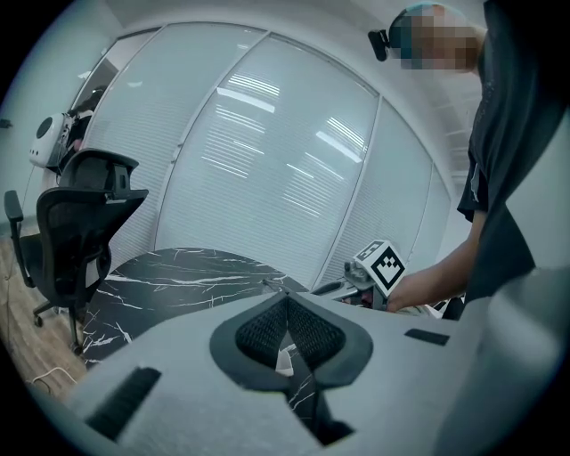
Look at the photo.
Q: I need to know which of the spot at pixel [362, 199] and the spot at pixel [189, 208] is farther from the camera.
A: The spot at pixel [362, 199] is more distant.
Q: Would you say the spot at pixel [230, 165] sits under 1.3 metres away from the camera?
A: yes
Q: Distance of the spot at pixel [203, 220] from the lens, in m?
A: Looks like 0.666 metres.
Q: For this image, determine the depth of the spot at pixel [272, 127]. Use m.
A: The depth is 0.663 metres.
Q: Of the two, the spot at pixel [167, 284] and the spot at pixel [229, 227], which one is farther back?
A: The spot at pixel [229, 227] sits farther back.
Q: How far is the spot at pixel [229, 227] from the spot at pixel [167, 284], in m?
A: They're about 0.439 metres apart.
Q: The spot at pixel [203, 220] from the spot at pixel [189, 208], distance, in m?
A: ~0.103 metres
